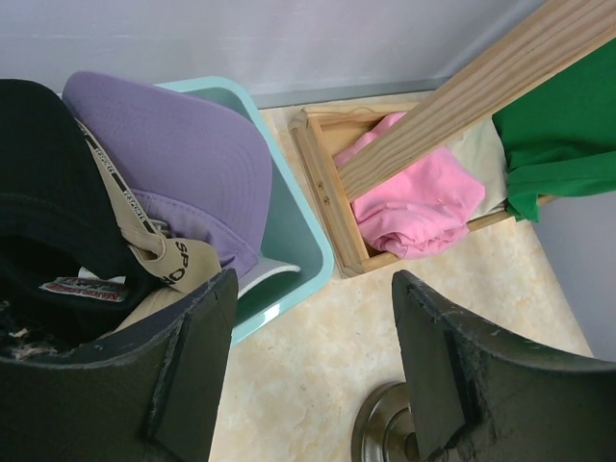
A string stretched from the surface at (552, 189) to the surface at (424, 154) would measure 32.4 cm.
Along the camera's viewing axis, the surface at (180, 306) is 10.5 cm out.
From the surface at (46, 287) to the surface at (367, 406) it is 38.6 cm.
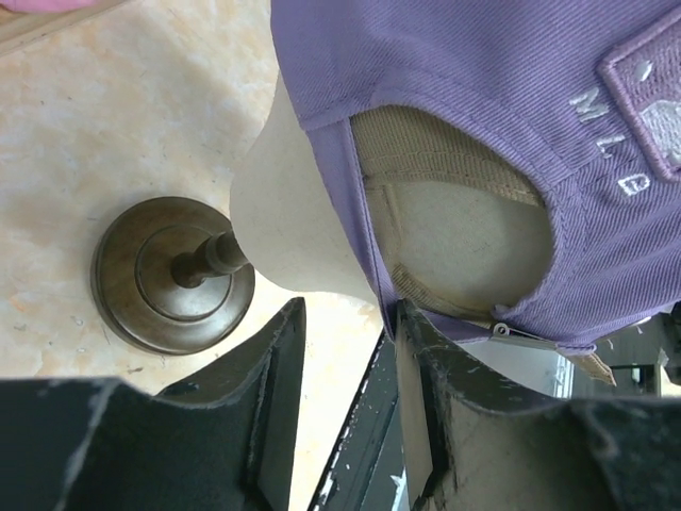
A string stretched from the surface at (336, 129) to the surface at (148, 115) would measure 37.3 cm.
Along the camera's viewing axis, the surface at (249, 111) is 51.4 cm out.
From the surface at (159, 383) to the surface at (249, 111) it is 33.0 cm.
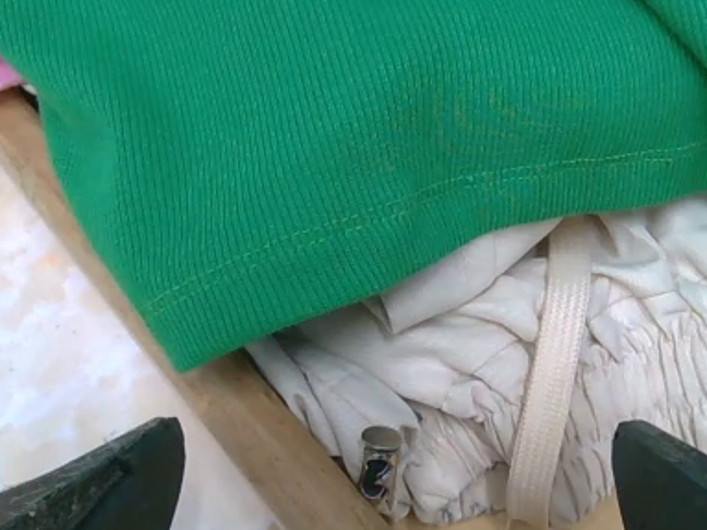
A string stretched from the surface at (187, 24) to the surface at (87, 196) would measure 4.1 cm.
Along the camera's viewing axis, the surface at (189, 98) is 15.2 cm out.
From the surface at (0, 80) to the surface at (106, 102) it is 7.9 cm.
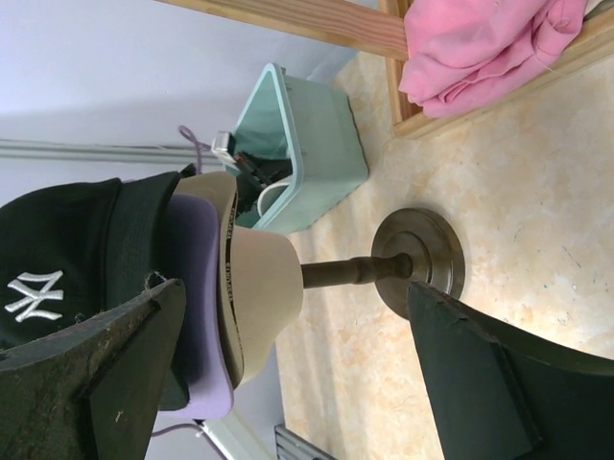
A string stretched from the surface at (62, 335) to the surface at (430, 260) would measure 42.4 cm.
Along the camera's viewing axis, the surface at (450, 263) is 44.1 cm out.
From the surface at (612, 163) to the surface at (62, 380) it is 39.8 cm.
